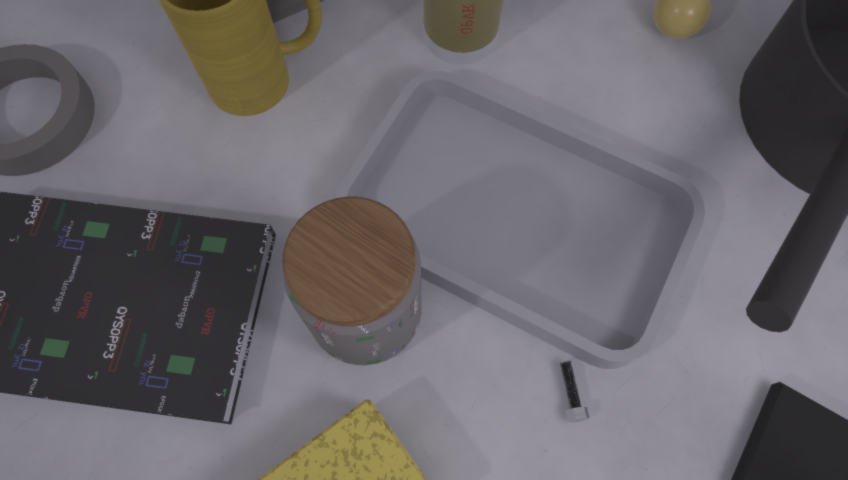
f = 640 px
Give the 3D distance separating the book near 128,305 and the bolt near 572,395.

297 mm

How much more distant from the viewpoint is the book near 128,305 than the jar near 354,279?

88 mm

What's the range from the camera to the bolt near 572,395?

416 mm

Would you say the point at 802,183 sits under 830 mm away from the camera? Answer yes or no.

Yes

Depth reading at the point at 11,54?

497 mm

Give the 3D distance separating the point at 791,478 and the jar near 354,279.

293 mm

